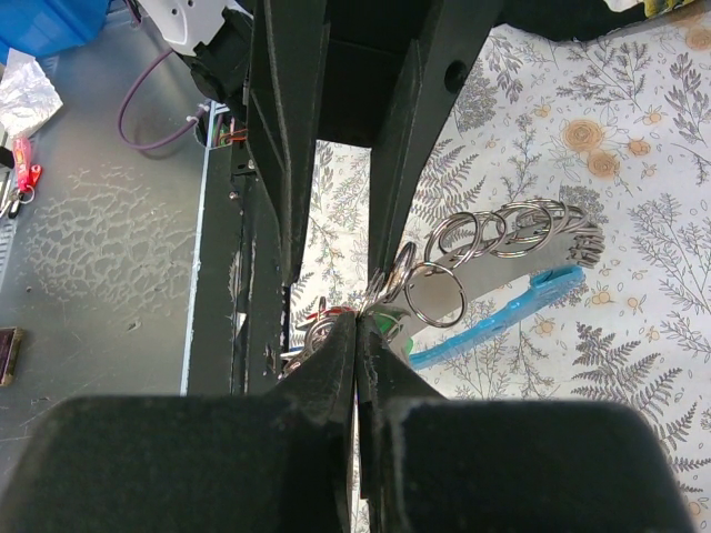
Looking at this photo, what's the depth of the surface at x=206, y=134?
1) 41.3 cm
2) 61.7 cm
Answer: 2
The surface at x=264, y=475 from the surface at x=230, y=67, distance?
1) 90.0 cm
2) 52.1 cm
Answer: 2
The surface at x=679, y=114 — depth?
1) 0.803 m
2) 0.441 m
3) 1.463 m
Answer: 2
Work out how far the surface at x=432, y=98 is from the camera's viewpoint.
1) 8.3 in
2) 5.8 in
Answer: 2
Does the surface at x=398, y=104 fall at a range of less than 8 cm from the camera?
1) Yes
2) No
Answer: 2
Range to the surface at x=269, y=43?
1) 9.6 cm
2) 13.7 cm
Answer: 2
